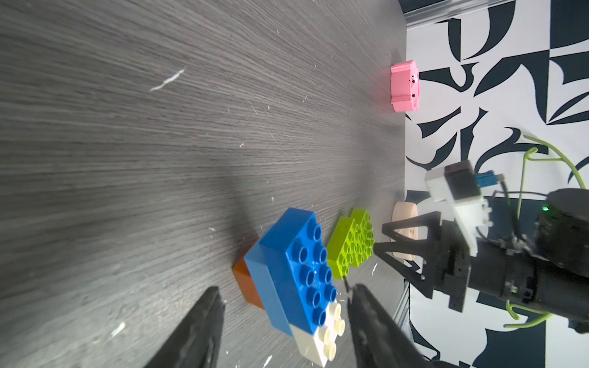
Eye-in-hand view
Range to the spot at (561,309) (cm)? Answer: 25.5 centimetres
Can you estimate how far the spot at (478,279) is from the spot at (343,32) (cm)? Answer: 31.4 centimetres
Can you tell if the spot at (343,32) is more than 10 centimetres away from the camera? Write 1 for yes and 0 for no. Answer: 1
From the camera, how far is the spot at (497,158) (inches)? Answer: 24.5 inches
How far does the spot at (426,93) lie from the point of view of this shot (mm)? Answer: 691 millimetres
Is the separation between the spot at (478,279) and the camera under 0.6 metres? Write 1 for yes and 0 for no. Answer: 1
